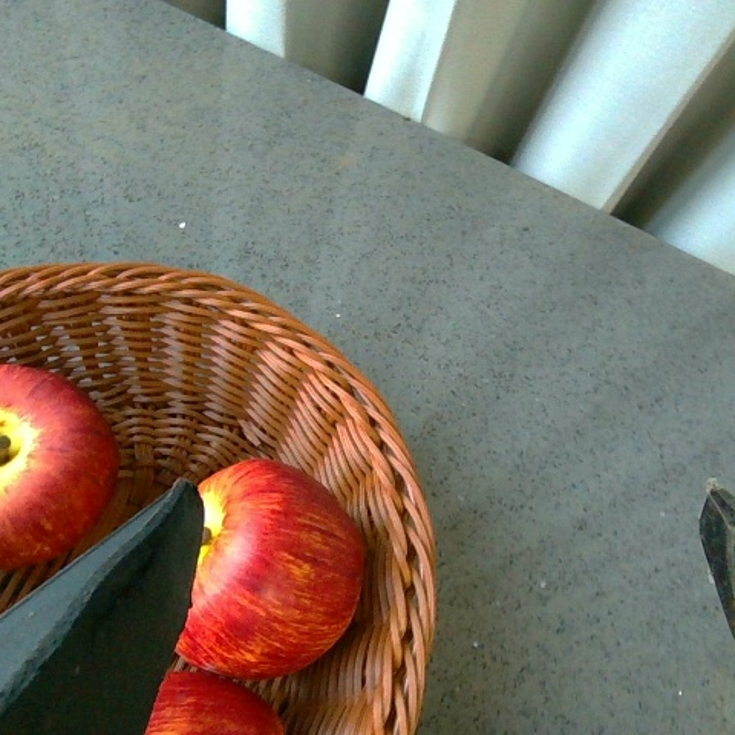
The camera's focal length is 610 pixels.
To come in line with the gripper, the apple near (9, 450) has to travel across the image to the right.
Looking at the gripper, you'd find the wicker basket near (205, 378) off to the left in this shot.
